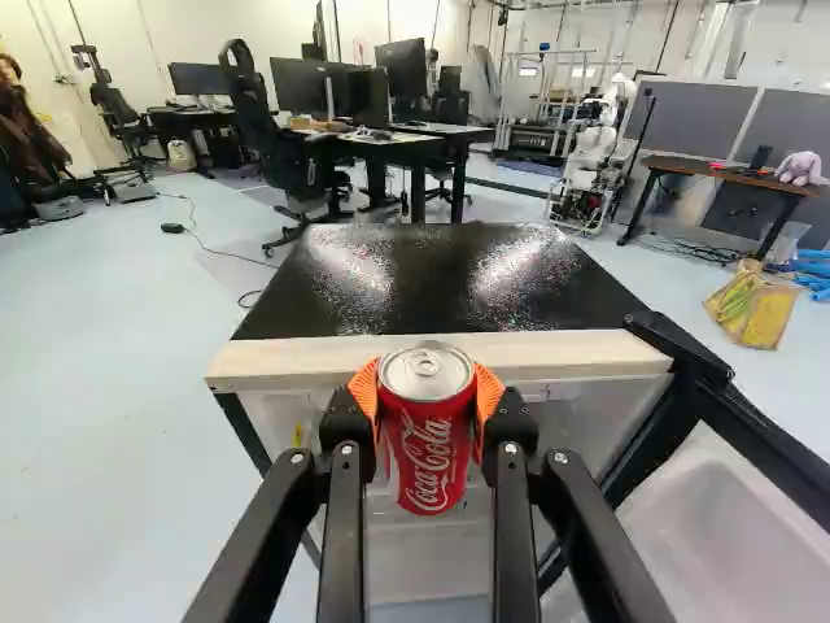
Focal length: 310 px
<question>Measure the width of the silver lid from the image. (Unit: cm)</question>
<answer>About 5.3 centimetres.</answer>
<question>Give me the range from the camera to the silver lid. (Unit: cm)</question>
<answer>The camera is 17.4 centimetres from the silver lid.</answer>
